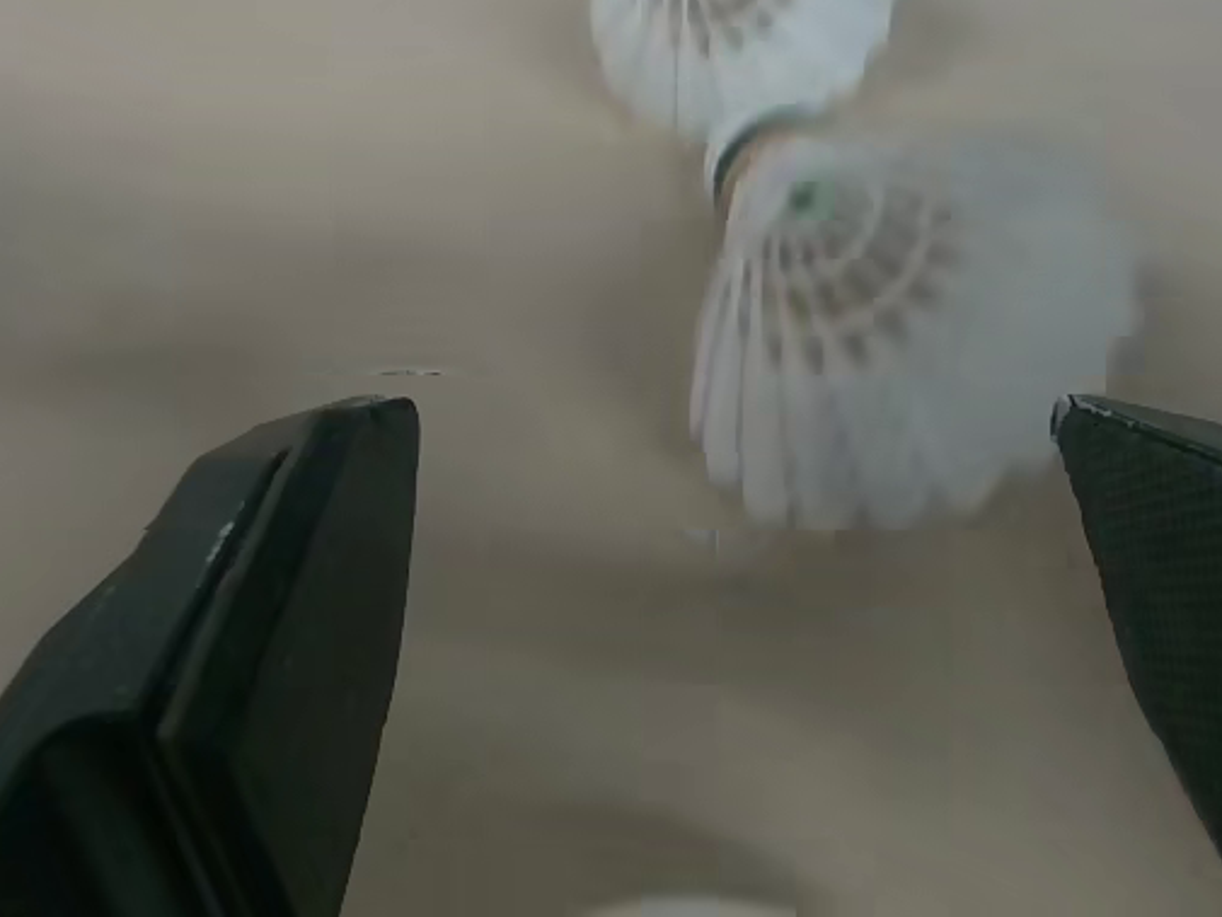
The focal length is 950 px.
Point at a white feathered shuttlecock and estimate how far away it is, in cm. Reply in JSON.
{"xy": [908, 301], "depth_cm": 14.0}
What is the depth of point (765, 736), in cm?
10.1
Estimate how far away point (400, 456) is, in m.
0.094
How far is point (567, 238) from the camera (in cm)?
17.4
